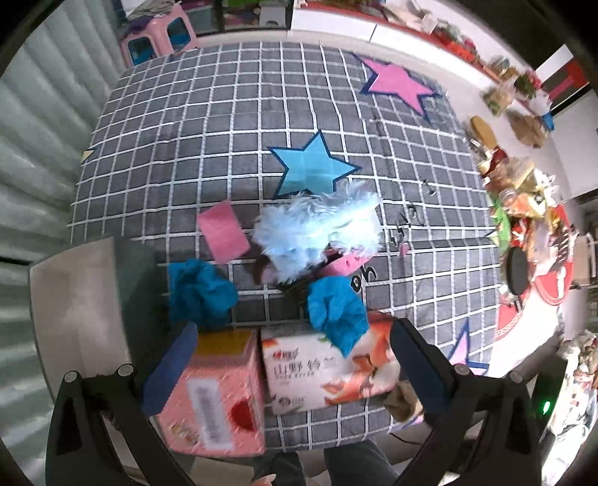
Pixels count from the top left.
> From the camera, how far is the desk near (209, 123) in inches?
11.8
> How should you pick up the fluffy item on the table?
Gently, with a light, wide grip.
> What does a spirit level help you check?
Whether a surface is level.
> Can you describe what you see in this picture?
A table with a dark checked cover holds star shapes, a fluffy pale blue item, crumpled blue cloths and printed packages, with a cluttered area off to the right and gripper parts along the bottom.
> So how far away from us is pixel (220, 399) in this picture in inches?
4.8
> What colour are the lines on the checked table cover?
The lines are white.
